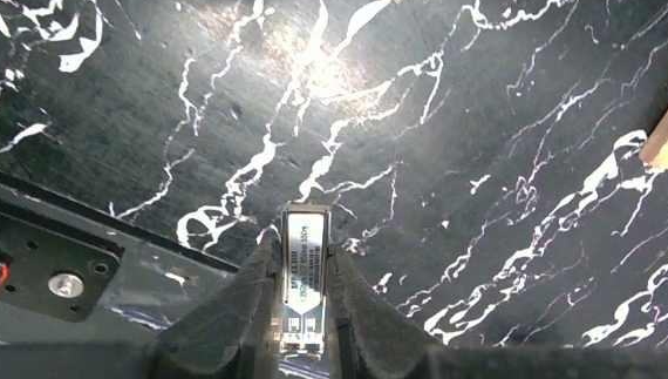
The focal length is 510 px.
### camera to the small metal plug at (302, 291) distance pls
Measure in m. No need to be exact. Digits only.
0.14

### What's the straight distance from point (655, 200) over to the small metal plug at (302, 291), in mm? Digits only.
315

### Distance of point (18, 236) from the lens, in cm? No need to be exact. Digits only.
28

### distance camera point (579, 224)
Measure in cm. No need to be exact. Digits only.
36

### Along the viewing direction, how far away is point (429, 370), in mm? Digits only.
35

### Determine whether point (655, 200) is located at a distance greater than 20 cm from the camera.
Yes.

